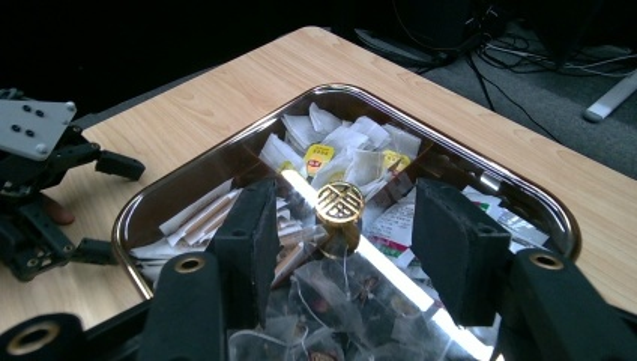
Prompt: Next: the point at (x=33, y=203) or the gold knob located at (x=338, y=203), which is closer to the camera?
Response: gold knob located at (x=338, y=203)

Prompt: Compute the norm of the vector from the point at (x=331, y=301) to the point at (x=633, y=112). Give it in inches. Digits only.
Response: 70.1

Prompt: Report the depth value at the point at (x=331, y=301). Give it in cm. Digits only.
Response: 20.5

